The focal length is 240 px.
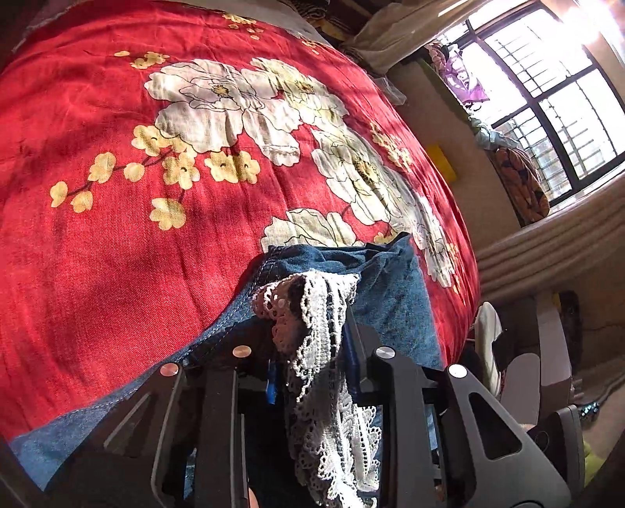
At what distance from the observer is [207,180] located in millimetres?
147

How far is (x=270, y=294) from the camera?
9.7 cm

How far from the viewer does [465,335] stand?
0.314m

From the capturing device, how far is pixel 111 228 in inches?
3.85

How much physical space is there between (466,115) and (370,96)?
4.429 feet

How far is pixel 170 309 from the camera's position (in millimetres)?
108

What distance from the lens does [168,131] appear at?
137 millimetres

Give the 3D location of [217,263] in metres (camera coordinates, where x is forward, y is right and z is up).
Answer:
(0.134, -0.055, -0.008)

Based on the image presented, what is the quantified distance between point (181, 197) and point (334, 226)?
4.99 inches

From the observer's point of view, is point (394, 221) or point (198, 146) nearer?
point (198, 146)

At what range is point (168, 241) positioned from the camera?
119mm

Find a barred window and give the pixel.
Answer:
[547,97]

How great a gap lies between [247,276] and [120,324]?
0.269 ft

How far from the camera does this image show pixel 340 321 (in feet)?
0.312

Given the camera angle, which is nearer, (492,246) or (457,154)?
(492,246)

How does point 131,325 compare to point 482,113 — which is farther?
point 482,113

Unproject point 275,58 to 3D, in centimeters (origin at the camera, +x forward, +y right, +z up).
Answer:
(28.5, -5.6, 29.7)
